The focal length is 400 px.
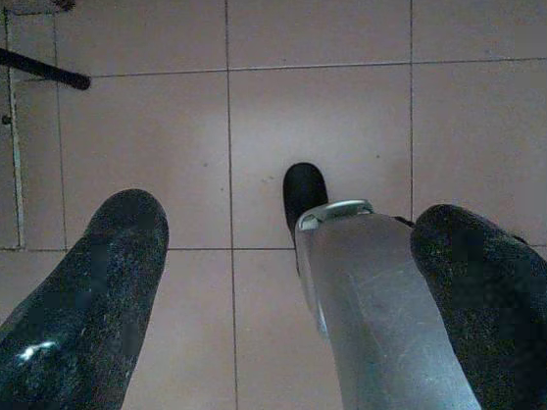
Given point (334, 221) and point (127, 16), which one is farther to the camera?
point (127, 16)

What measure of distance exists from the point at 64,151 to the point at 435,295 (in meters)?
0.710

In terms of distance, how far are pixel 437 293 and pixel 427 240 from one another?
0.50 inches

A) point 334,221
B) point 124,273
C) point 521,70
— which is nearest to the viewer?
point 124,273

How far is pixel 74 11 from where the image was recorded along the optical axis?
2.127ft

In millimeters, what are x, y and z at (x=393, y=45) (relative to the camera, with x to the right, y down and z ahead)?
(192, -254, 628)

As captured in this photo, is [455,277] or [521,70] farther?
[521,70]

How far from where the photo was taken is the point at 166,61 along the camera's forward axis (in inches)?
25.63

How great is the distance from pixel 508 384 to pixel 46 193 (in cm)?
75.1

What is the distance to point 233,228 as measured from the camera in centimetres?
67.3

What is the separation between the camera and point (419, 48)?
627 millimetres

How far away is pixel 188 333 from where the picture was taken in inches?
27.48

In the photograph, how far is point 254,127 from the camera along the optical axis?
0.654 meters

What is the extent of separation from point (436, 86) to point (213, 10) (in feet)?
1.250

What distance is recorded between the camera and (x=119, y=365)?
0.069 m

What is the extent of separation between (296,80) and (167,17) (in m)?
0.238

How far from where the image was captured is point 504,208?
64.5 cm

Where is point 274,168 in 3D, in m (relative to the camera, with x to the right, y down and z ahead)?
(0.003, -0.061, 0.659)

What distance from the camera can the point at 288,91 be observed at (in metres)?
0.644

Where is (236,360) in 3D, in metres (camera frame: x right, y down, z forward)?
(-0.064, 0.272, 0.696)

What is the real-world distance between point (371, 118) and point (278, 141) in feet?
0.504

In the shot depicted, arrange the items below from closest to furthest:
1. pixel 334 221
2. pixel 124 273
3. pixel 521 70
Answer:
pixel 124 273, pixel 334 221, pixel 521 70
